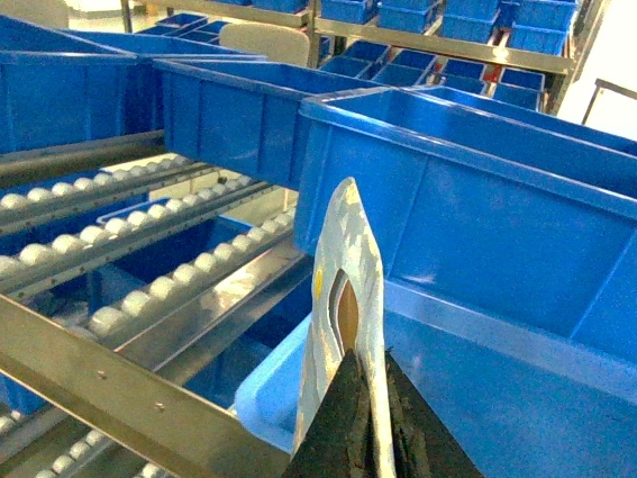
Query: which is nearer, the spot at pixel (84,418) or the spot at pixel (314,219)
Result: spot at pixel (84,418)
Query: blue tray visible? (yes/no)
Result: yes
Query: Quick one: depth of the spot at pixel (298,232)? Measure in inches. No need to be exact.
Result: 19
